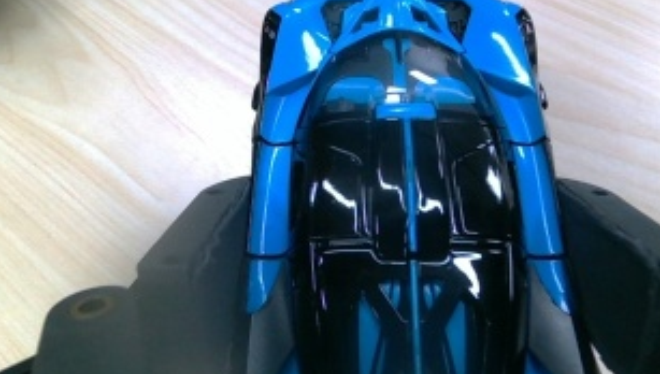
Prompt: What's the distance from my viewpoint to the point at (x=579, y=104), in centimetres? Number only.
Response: 18.0

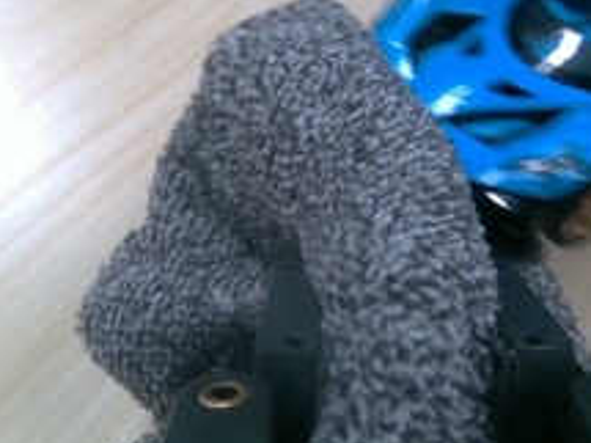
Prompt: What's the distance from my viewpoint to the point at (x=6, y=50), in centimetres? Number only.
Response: 25.2

